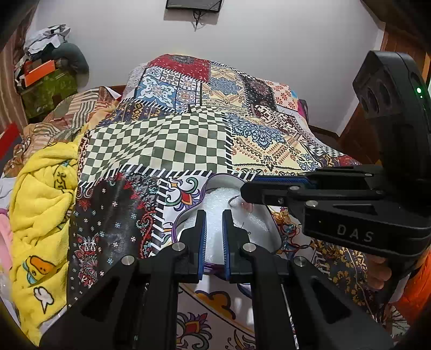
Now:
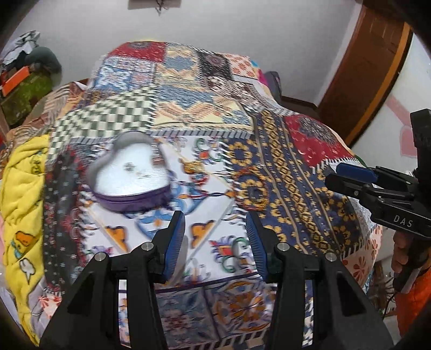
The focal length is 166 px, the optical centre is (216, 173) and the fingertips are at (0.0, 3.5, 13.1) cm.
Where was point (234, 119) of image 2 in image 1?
[307, 165]
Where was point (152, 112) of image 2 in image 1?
[229, 147]
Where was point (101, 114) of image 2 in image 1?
[165, 139]
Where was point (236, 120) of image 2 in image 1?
[309, 166]
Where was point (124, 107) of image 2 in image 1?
[194, 134]
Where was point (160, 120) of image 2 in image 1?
[239, 158]
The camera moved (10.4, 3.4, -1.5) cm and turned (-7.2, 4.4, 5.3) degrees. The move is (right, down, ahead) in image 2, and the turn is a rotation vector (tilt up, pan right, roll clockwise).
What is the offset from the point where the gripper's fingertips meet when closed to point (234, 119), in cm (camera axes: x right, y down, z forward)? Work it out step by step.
Match in image 1: (307, 165)
Lens distortion: too large to triangulate
Depth ~ 27.4 cm
Right of the camera ~ 3.1 cm
Down from the camera ~ -9.2 cm
From the fingertips = (right, down, depth) - fingertips = (3.1, -9.2, 27.4) - (0.0, 3.5, 13.1) = (3.1, -12.7, 14.3) cm
Would the fingertips close on that exact spot? no
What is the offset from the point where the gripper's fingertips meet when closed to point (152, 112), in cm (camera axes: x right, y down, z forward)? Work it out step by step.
Match in image 1: (229, 147)
Lens distortion: too large to triangulate
Depth ~ 25.3 cm
Right of the camera ~ -10.8 cm
Down from the camera ~ -10.3 cm
From the fingertips = (right, down, depth) - fingertips = (-10.8, -10.3, 25.3) - (0.0, 3.5, 13.1) = (-10.8, -13.8, 12.2) cm
Would the fingertips close on that exact spot? no
